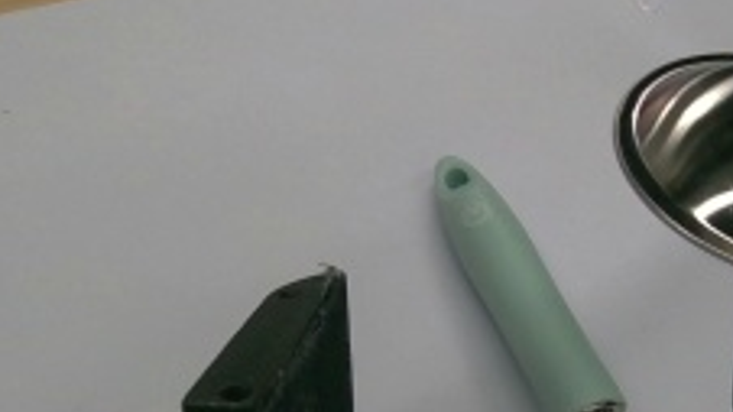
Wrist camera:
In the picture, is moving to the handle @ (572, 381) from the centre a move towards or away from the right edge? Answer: Towards.
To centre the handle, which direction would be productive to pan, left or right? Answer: Right.
